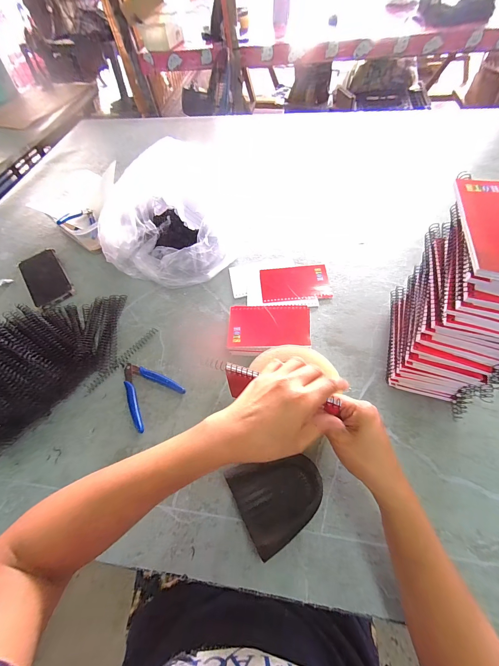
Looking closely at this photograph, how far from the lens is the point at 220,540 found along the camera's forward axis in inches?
13.31

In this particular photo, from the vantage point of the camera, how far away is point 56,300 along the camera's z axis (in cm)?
56.6

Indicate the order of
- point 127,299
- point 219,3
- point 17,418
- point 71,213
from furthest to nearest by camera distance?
point 219,3 → point 71,213 → point 127,299 → point 17,418

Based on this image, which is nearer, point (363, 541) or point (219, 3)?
point (363, 541)

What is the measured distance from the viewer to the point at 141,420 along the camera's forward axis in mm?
421

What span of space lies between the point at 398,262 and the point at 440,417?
0.30 m

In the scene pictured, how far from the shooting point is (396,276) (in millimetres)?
527

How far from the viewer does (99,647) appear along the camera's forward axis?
3.115 feet

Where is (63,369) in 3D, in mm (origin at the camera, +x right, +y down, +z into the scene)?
(-287, 57, 431)

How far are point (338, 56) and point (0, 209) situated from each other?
6.002ft

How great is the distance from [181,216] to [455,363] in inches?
19.39

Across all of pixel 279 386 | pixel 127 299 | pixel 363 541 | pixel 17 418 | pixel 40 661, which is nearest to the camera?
pixel 279 386

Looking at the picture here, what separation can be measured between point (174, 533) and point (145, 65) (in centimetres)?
238.5

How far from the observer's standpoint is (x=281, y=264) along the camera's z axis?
22.51 inches

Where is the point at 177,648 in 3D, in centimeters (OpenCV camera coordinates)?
(-8.7, 38.3, 34.0)

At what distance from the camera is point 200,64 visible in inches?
64.16

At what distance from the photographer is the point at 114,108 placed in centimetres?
213.9

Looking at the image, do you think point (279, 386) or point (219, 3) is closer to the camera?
point (279, 386)

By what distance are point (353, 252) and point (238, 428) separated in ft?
1.58

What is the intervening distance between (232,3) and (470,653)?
7.177ft

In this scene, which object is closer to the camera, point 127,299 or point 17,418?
point 17,418

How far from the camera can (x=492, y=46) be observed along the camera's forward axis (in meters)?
1.43

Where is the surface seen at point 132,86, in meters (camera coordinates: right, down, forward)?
(-0.816, -1.710, 1.947)
